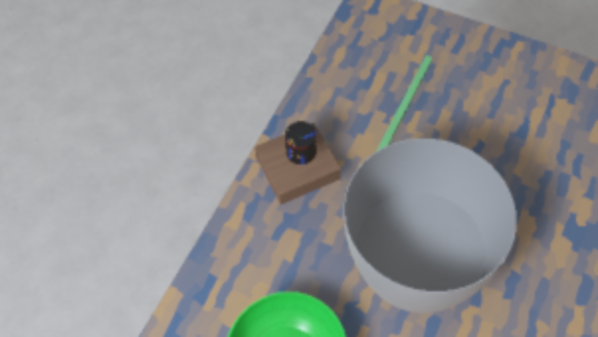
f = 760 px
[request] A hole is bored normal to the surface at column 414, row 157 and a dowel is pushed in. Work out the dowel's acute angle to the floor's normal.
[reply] 83 deg
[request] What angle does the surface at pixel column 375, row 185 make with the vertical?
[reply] 11 deg
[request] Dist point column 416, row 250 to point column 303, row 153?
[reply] 0.172 meters
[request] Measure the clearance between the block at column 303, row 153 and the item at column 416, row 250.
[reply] 0.052 meters
